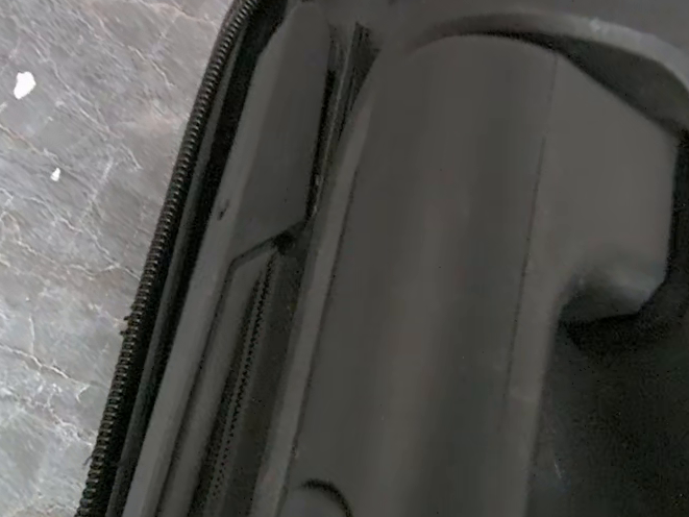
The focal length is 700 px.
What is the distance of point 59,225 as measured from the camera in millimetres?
264

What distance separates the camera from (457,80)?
0.089 m

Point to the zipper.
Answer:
(101, 457)

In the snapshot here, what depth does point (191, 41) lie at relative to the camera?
0.303 metres

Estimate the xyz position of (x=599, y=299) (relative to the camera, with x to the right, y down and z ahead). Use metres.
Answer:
(0.034, 0.005, 0.092)

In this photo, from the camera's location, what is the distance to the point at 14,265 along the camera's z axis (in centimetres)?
25.4

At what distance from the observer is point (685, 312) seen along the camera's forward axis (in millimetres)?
93

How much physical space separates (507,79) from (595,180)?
0.017 metres

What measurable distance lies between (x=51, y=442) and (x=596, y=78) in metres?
0.220

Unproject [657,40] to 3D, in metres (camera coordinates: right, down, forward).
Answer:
(0.044, -0.028, 0.099)

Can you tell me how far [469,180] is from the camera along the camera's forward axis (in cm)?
8.4

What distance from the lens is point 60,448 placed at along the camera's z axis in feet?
0.810

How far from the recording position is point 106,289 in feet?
0.871

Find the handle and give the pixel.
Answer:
[438,348]
